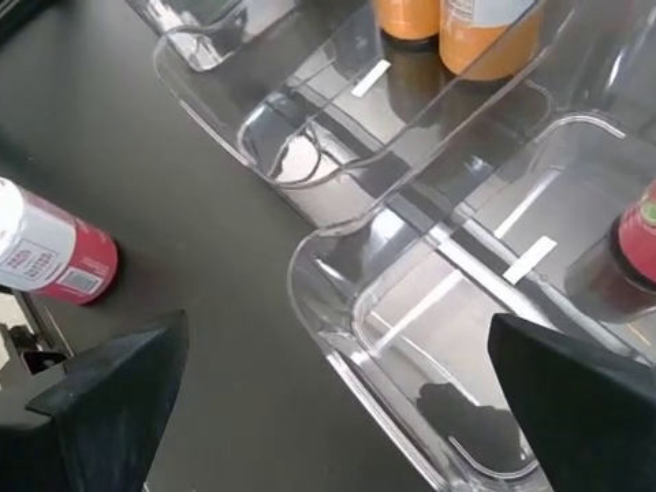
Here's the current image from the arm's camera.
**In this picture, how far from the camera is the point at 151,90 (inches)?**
Its depth is about 16.6 inches.

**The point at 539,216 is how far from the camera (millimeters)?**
The depth is 305 millimeters.

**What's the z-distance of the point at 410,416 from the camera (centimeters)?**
28.2 centimeters.

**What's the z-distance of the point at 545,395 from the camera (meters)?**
I'd say 0.089 meters.

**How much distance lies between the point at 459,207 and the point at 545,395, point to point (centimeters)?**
About 24.1 centimeters apart.

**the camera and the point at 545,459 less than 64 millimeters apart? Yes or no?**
no

